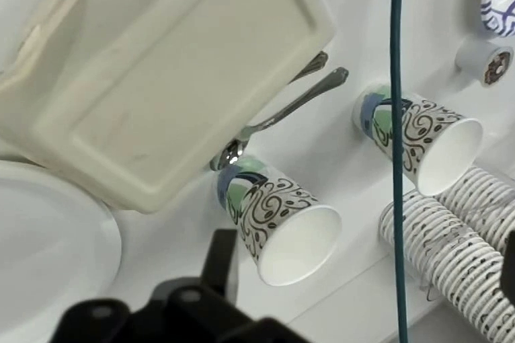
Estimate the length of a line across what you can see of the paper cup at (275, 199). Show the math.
Real size ≈ 12.0 cm
Edge pixels: (253, 157), (314, 273)
Size in the image = √((314 − 253)² + (273 − 157)²) = 131 px
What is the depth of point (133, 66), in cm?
28.4
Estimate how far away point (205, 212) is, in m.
0.492
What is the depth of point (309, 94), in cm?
47.7
